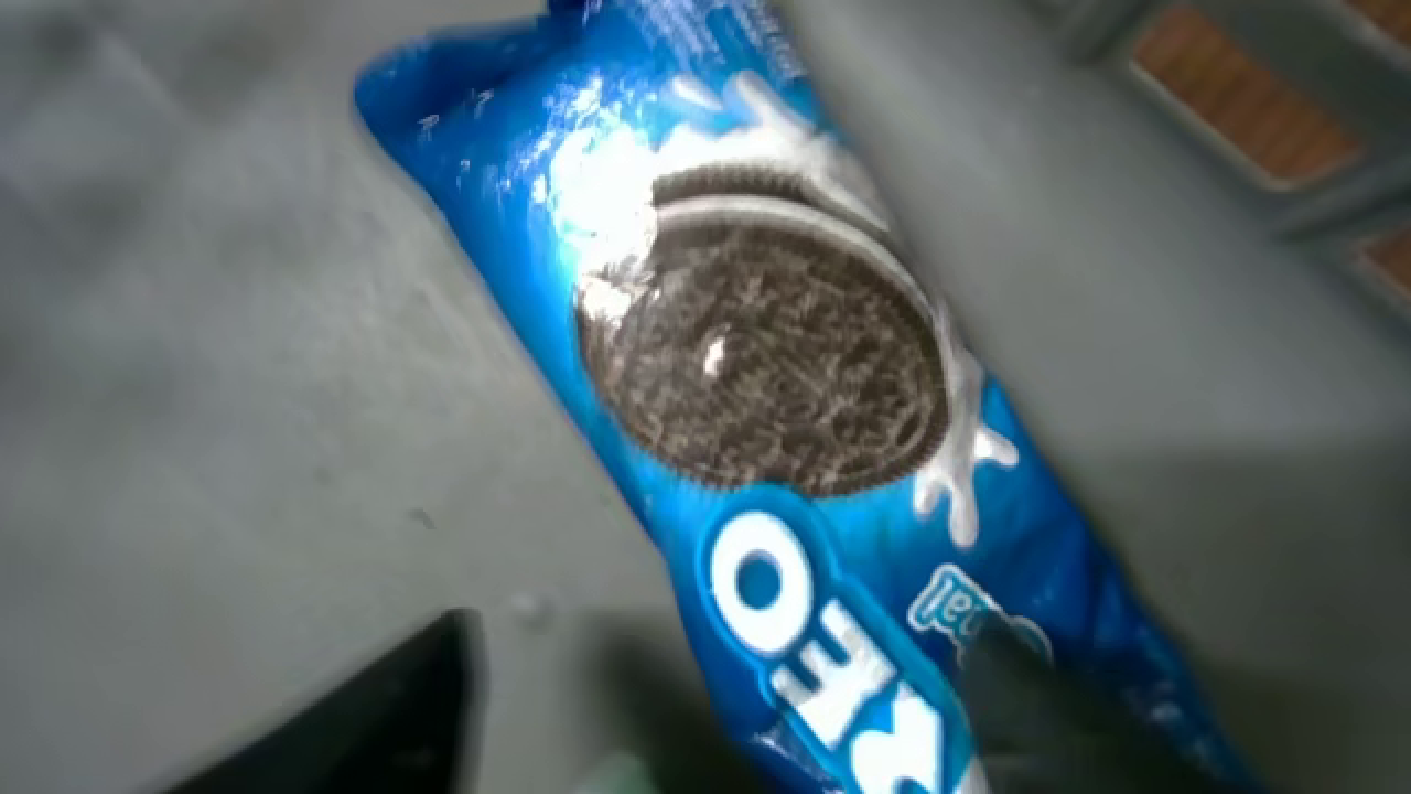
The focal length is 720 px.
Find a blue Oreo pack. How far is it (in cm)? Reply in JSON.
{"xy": [629, 162], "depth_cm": 8.6}
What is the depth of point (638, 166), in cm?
8.6
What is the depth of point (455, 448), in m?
0.12
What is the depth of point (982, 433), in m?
0.09
